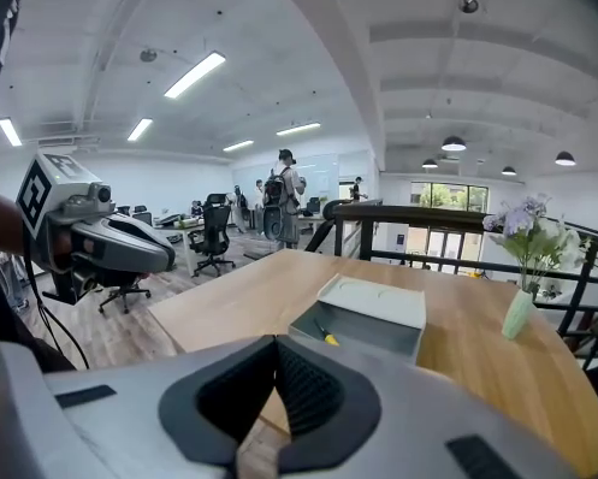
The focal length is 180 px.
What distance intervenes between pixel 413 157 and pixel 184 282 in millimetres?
7154

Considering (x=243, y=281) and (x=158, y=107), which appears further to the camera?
(x=158, y=107)

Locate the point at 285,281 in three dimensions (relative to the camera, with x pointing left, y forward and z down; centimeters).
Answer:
(4.9, 67.9, 15.9)

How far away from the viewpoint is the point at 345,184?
5.25 m

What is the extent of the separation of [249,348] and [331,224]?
1209mm

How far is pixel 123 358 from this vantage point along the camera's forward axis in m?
0.87

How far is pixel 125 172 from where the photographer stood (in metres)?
3.36

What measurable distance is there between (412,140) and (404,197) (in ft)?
6.22

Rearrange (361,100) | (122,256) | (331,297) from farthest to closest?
(361,100) → (331,297) → (122,256)

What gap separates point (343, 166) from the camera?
516.8cm

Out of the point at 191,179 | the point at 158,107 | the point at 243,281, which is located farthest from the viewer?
the point at 191,179

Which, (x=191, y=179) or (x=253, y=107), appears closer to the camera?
(x=253, y=107)

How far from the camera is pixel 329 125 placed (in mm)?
4897

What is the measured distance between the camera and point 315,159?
531.2 centimetres

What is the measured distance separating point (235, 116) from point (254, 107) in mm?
646

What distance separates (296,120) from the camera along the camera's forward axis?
467.4 centimetres

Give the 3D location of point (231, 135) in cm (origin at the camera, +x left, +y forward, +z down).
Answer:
(210.4, 517.1, -341.2)

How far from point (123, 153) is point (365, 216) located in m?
5.84

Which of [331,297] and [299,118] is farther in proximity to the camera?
[299,118]

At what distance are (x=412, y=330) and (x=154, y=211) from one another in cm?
574.6

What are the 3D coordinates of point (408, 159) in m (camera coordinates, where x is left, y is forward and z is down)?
(-3.706, 5.463, -2.661)

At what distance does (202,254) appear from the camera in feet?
9.41

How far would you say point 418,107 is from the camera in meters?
3.39
